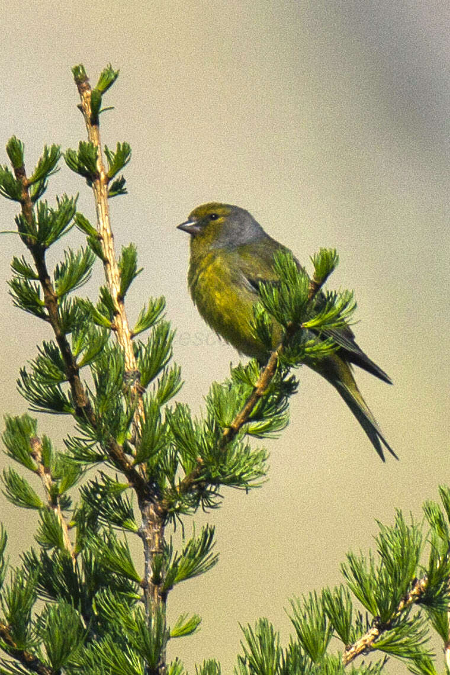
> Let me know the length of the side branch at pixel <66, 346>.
About 5.0 inches.
